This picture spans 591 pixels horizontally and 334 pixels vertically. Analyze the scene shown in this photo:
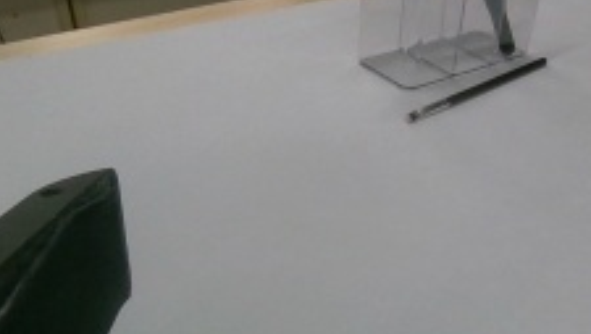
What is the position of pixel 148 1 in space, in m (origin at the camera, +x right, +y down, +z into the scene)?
(-0.396, -0.450, 1.568)

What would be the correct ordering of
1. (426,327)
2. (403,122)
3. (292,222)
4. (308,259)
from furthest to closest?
(403,122) > (292,222) > (308,259) > (426,327)

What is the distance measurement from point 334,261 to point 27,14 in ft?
4.603

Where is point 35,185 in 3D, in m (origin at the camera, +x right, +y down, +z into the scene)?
(-0.128, 0.009, 0.293)

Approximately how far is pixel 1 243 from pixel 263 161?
241mm

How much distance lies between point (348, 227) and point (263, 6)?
37.3 cm

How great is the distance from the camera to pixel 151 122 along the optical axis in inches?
13.58

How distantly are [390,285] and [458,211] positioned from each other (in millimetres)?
62

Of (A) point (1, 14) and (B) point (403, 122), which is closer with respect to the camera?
(B) point (403, 122)

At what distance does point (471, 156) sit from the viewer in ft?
1.028

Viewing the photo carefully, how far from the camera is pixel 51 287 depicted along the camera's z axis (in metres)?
0.071

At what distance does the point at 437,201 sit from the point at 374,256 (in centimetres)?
5.3

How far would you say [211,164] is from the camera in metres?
0.308

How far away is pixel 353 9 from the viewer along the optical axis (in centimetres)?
51.5

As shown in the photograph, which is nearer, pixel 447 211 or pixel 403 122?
pixel 447 211

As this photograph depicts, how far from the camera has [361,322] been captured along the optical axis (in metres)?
0.219

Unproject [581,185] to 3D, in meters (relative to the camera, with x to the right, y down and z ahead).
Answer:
(0.151, 0.010, 0.289)

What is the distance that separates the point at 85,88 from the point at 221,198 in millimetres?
155

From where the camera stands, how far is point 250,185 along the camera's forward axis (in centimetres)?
29.2

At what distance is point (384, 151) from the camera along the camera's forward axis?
0.319 m

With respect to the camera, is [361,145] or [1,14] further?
[1,14]

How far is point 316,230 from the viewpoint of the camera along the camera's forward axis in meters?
0.263

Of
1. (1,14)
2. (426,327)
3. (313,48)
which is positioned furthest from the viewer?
(1,14)
